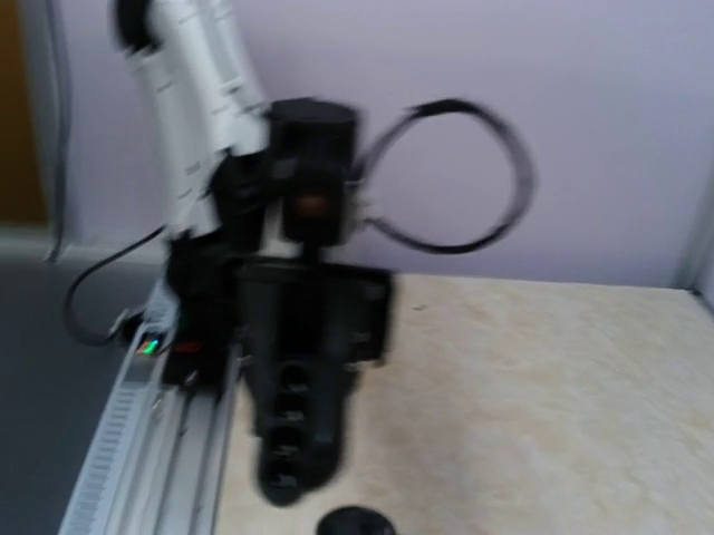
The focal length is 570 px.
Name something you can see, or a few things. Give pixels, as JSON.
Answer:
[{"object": "black earbud", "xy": [354, 522]}]

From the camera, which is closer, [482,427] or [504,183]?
[482,427]

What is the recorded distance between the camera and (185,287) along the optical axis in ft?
1.869

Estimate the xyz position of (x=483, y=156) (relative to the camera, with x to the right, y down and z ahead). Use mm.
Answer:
(191, -161, 802)

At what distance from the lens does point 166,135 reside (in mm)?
532

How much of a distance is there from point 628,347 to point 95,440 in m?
0.665

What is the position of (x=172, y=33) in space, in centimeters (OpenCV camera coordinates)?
(-15.2, -19.9, 45.1)

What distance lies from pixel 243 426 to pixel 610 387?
436mm

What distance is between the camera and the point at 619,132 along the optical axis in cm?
79.2

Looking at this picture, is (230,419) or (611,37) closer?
(230,419)

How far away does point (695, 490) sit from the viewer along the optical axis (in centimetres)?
51.6

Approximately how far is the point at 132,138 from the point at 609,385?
716 millimetres

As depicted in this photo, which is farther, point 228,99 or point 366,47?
point 366,47

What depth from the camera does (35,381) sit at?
0.564 metres

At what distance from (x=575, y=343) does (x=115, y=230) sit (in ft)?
2.254

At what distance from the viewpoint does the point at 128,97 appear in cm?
73.4

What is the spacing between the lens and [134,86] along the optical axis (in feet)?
2.386

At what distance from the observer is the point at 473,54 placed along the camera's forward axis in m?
0.725
